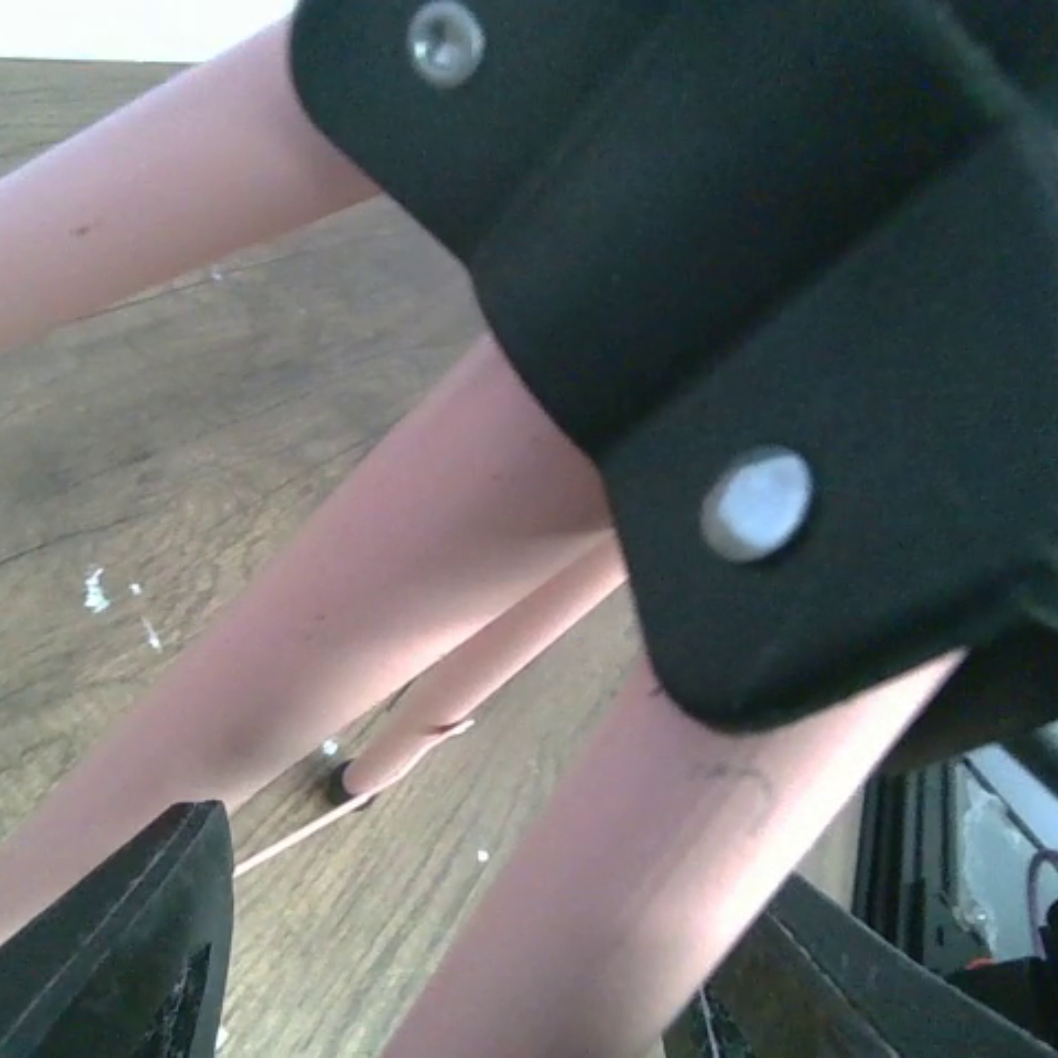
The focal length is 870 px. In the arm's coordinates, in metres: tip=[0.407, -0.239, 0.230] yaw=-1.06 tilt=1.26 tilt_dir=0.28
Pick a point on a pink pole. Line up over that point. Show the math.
Pink pole: pixel (677, 827)
Where the gripper would land: below the picture
Offset right in the picture ~ -0.019 m
Offset up in the picture ~ -0.019 m, ignoring height (the point only appears above the landing spot because of the viewpoint)
Picture right, in the arm's axes = (cos(yaw), sin(yaw)) = (cos(-1.06), sin(-1.06)) = (0.489, -0.872)
Picture up, in the arm's axes = (-sin(yaw), cos(yaw)) = (0.872, 0.489)
Move = offset right * picture right + offset up * picture up = -0.019 * (0.489, -0.872) + (-0.019) * (0.872, 0.489) = (-0.026, 0.007) m
Goal = tip + move = (0.407, -0.239) + (-0.026, 0.007) = (0.381, -0.232) m
Length of the move = sqrt((-0.026)**2 + 0.007**2) = 0.027 m
Lined up before the move (within 0.02 m)? 0.027 >= 0.02, so no
